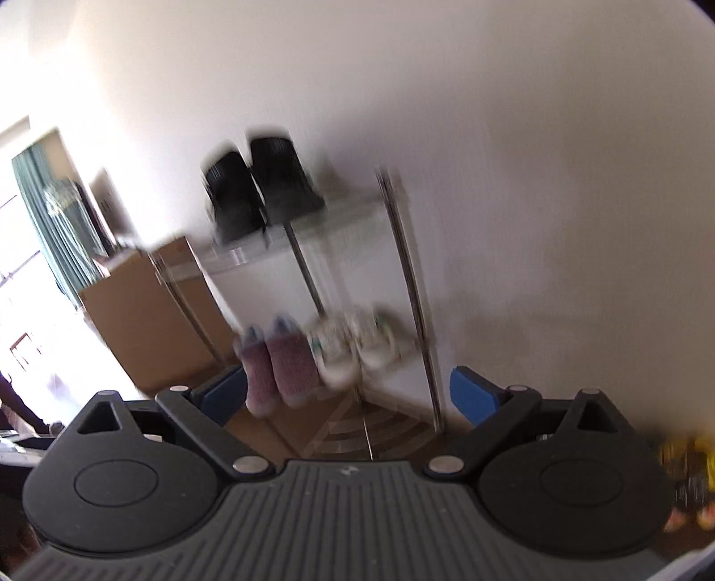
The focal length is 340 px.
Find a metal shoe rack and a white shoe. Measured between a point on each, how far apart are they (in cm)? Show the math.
Metal shoe rack: at (217, 261), depth ≈ 58.5 cm
White shoe: at (334, 350), depth ≈ 78.3 cm
Offset in the image plane ≈ 28.4 cm
Depth offset = 78.3 − 58.5 = 19.8 cm
Distance = √(offset in the image plane² + depth offset²) = √(28.4² + 19.8²) = 34.6 cm
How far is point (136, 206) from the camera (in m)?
1.80
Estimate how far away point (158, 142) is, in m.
1.17
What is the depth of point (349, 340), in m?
0.80
